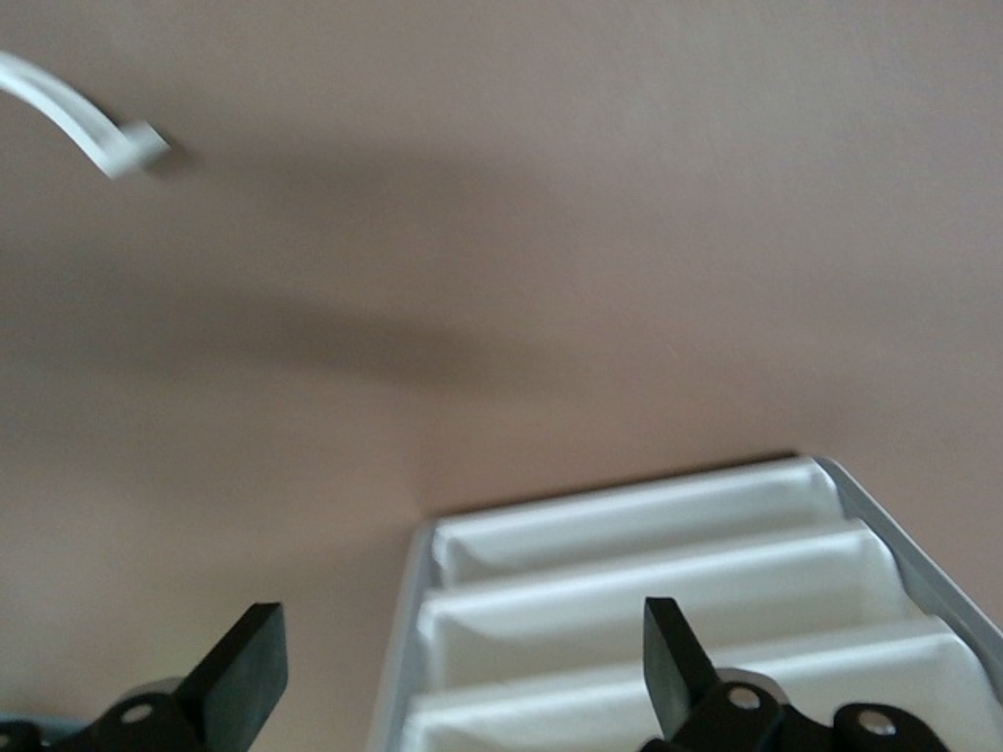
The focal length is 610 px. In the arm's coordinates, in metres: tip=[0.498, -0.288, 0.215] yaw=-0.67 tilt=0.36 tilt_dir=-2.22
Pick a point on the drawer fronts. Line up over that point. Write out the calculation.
Drawer fronts: at (627, 541)
Spot straight below the gripper: (483, 327)
Error right in the image ≈ 0.089 m
Error up in the image ≈ -0.138 m
Image right, in the arm's axes = (cos(yaw), sin(yaw)) = (cos(-0.67), sin(-0.67)) = (0.784, -0.621)
Image up, in the arm's axes = (-sin(yaw), cos(yaw)) = (0.621, 0.784)
Move = error right × image right + error up × image up = 0.089 × (0.784, -0.621) + (-0.138) × (0.621, 0.784) = (-0.016, -0.163) m
Goal = tip + move = (0.498, -0.288) + (-0.016, -0.163) = (0.482, -0.451) m
Distance to move = √((-0.016)² + (-0.163)²) = 0.164 m
Lined up before the move (within 0.02 m)? 0.164 ≥ 0.02, so no
